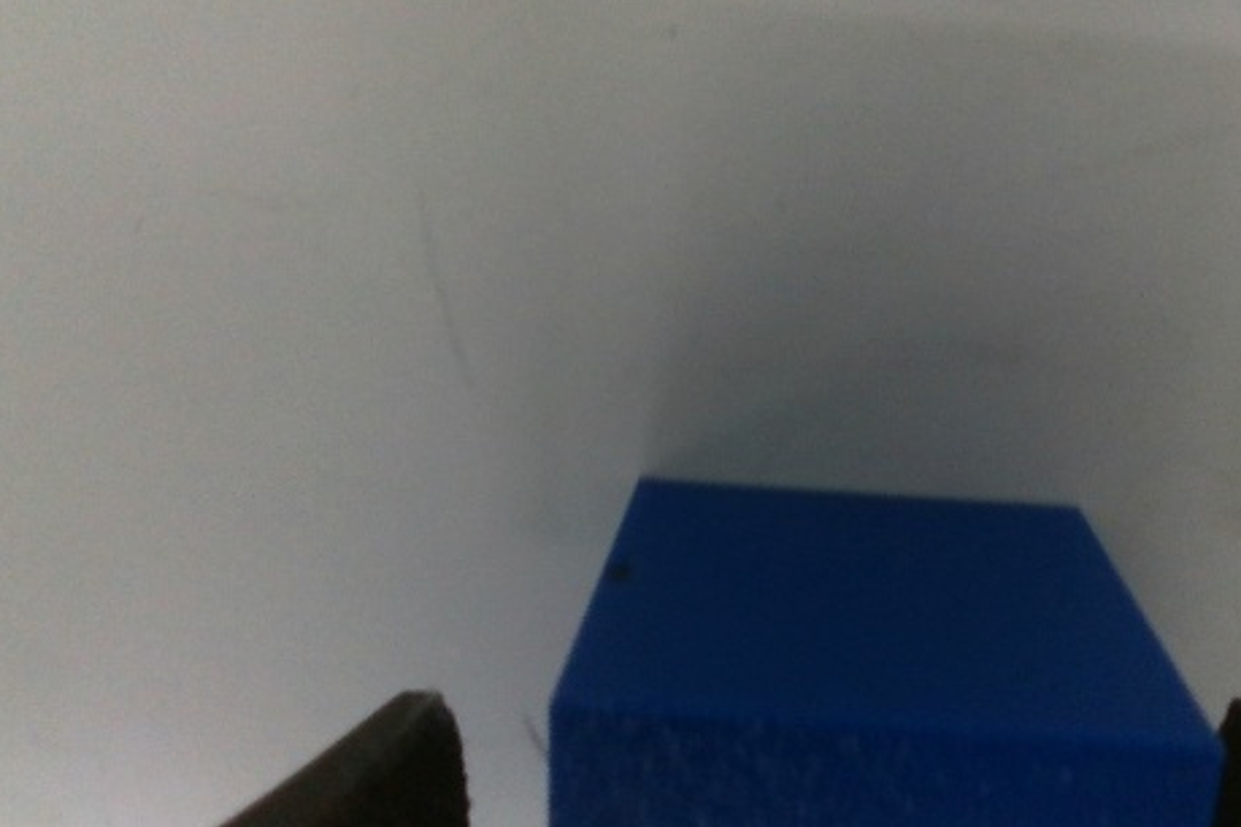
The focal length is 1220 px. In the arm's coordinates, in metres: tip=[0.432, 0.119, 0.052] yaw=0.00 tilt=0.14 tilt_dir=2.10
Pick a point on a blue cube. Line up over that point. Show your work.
Blue cube: at (880, 687)
Going straight down, the gripper lands at: (842, 782)
Error right in the image ≈ 0.003 m
Error up in the image ≈ 0.015 m
Image right, in the arm's axes = (cos(yaw), sin(yaw)) = (cos(0.00), sin(0.00)) = (1.000, 0.000)
Image up, in the arm's axes = (-sin(yaw), cos(yaw)) = (0.000, 1.000)
Move = error right × image right + error up × image up = 0.003 × (1.000, 0.000) + 0.015 × (0.000, 1.000) = (0.003, 0.015) m
New position = tip + move = (0.432, 0.119) + (0.003, 0.015) = (0.435, 0.134) m
Length of the move = √(0.003² + 0.015²) = 0.015 m
Already lined up (within 0.02 m)? 0.015 < 0.02, so yes
